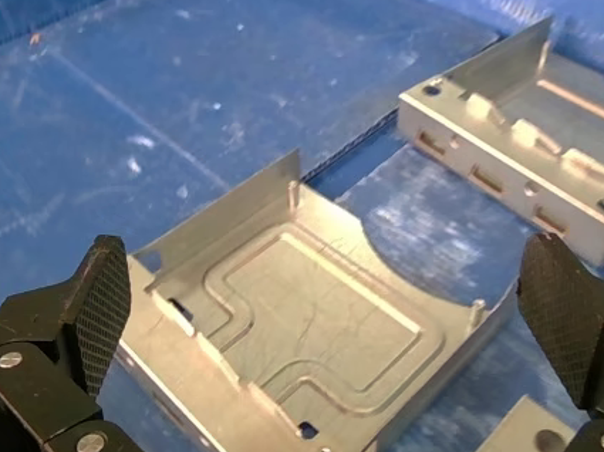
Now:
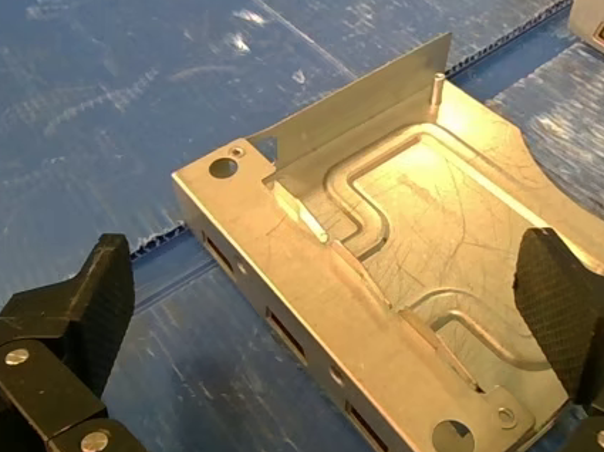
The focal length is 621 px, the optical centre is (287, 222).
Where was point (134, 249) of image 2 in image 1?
hidden
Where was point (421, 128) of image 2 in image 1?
[281, 228]
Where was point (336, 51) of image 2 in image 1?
[213, 166]
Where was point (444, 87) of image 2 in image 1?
[299, 191]
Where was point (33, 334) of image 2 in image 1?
on the gripper
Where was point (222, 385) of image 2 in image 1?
out of view
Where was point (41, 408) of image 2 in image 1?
on the gripper
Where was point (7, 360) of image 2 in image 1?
on the gripper
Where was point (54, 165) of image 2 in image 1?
out of view
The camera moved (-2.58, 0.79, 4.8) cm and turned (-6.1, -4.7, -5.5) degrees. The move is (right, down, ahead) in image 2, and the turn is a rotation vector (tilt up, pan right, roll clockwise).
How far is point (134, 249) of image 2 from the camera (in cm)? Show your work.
In image 1: hidden, so can't triangulate
Depth ≈ 19.6 cm
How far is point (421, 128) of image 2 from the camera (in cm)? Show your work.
In image 1: (281, 228)
Lens distortion: small
Without the rotation = (281, 228) rotated by (6.1, 4.7, 5.5) degrees = (335, 164)
Shift in x = 335 - 421 = -86 px
Pixels from centre = 335 - 287 = 48 px
Depth = (focal length · move right - pixels from centre · move ahead) / shift = (621 · (-2.58) - 48 · 4.8) / (-86) = (-1602.18 - 230.4) / (-86) = -1832.58 / (-86) = 21.3 cm
